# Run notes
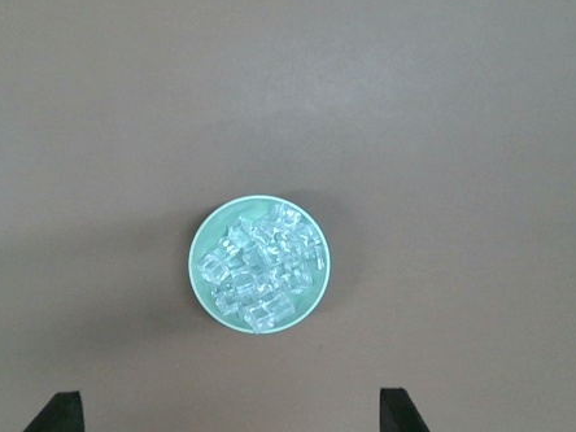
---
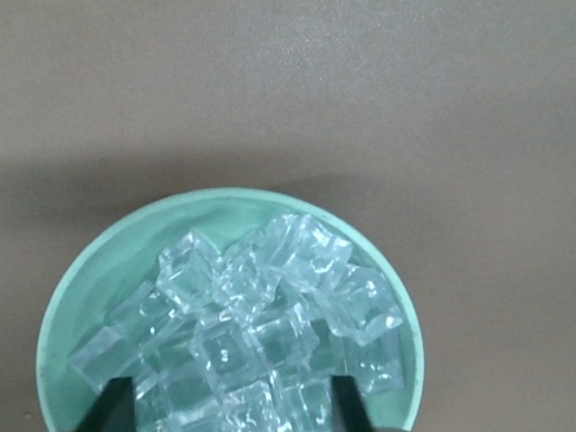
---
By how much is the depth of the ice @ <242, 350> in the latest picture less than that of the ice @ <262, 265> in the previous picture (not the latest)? 30.3 cm.
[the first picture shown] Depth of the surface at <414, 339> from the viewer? 54.7 cm.
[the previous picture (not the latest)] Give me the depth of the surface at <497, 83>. 51.1 cm.
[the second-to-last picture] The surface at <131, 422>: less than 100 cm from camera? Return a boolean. True
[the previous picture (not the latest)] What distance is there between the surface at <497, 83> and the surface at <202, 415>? 46.8 cm.
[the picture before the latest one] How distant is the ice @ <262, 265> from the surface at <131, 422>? 24.1 cm.
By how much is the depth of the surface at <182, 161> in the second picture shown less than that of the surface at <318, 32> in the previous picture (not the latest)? 28.8 cm.
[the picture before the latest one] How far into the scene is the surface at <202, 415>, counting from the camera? 54.7 cm.
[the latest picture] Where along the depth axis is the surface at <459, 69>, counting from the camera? 20.7 cm.
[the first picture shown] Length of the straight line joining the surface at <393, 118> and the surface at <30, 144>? 36.8 cm.
